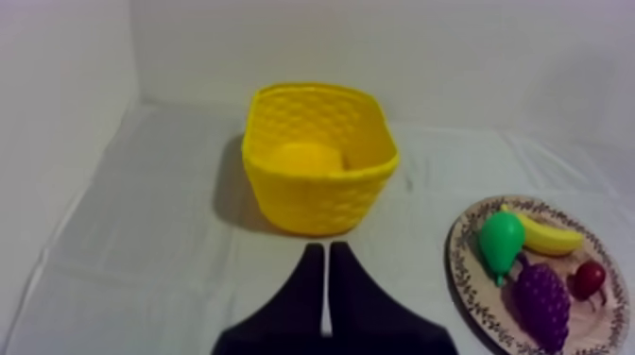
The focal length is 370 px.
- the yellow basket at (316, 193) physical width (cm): 17.9
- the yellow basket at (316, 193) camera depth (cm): 41.2
